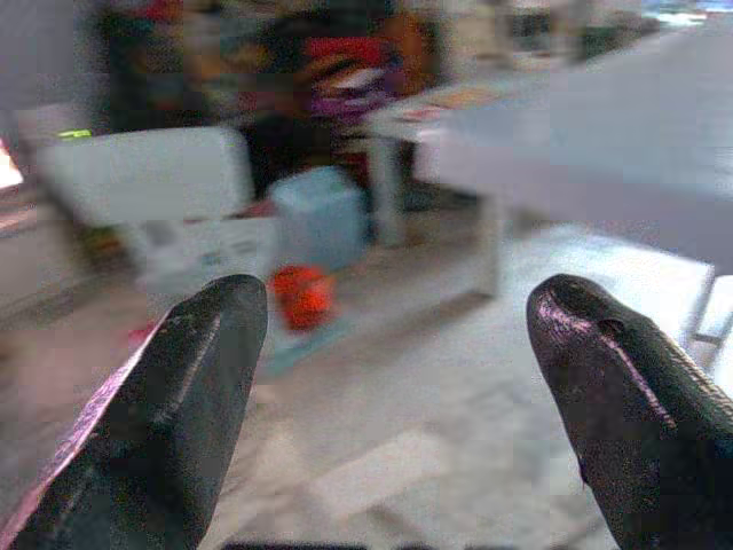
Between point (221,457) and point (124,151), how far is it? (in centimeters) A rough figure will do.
96
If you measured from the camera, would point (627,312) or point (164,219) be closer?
point (627,312)
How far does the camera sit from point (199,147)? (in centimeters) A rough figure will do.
88
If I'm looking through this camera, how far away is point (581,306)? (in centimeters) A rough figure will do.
8
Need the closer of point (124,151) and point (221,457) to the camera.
point (221,457)
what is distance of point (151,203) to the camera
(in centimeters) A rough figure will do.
95
